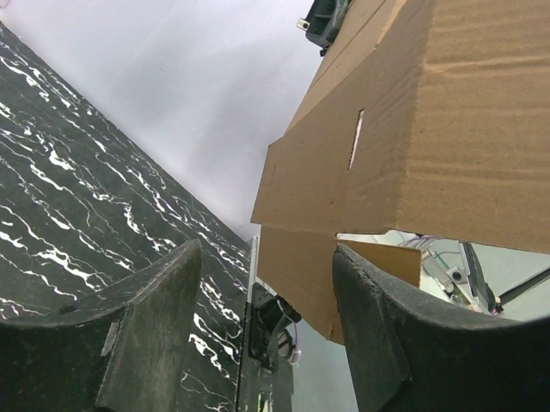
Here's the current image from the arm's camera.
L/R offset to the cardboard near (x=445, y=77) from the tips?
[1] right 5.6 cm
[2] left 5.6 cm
1
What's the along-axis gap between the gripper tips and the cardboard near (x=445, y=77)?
1.5 cm
